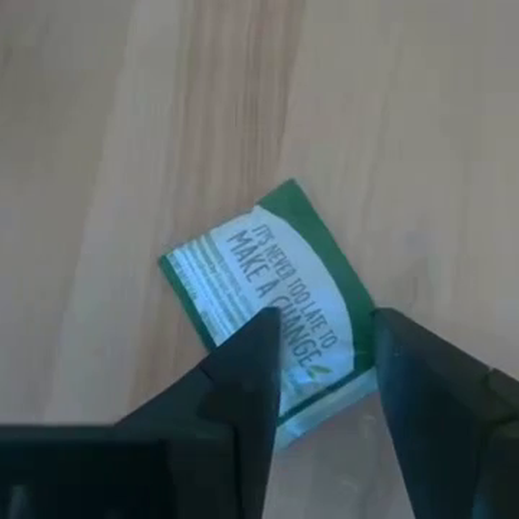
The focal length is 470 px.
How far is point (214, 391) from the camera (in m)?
0.06
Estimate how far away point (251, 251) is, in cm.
10.2
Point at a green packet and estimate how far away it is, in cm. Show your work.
Location: (264, 261)
Opposite edges: (227, 222), (342, 409)
Apparent size = √((342 - 227)² + (409 - 222)²) = 220 px
True size ≈ 4.7 cm
Depth = focal length × true size / apparent size = 470 × 4.7 / 220 = 10.0 cm
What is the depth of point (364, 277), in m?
0.10
